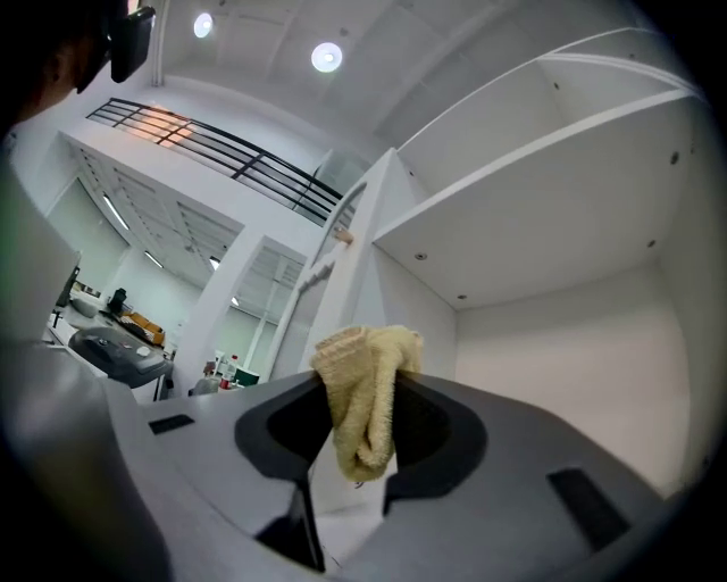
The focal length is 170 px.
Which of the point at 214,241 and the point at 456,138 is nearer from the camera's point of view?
the point at 456,138

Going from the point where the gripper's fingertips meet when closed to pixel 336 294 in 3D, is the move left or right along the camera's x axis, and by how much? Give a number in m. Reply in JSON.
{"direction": "left", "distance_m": 0.023}

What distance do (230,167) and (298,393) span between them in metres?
3.029

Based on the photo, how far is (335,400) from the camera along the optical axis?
7.6cm

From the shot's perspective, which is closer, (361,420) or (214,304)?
(361,420)

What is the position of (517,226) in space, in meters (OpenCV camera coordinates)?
(0.151, -0.061, 0.131)

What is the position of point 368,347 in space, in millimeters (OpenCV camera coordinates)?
(2, 30, 85)

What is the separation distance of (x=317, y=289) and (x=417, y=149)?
0.387 meters

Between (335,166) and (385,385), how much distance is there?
4035mm

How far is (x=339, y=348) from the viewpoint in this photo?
7.9 cm

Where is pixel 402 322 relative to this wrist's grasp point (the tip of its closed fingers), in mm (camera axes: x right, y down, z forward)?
(55, -10, 105)

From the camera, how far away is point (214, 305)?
1.167m

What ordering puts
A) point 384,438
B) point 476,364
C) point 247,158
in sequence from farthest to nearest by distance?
point 247,158 > point 476,364 > point 384,438

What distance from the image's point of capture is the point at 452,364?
274 millimetres

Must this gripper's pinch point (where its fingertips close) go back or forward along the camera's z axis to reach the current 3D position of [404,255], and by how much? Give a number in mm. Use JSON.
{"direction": "forward", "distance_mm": 109}

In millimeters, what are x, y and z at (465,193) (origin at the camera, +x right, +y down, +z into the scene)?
(87, -81, 124)

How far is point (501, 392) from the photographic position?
198mm

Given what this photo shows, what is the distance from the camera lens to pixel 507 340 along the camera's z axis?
0.229 meters

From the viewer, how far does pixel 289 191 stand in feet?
7.345

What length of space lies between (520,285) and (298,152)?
3735 mm

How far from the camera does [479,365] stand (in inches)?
9.70

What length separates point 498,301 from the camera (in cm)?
25.7

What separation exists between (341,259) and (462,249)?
0.496 feet

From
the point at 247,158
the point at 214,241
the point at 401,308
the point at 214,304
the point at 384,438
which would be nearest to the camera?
the point at 384,438

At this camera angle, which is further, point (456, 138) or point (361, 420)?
point (456, 138)

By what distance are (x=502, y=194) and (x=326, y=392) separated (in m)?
0.192

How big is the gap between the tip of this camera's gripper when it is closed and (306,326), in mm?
164
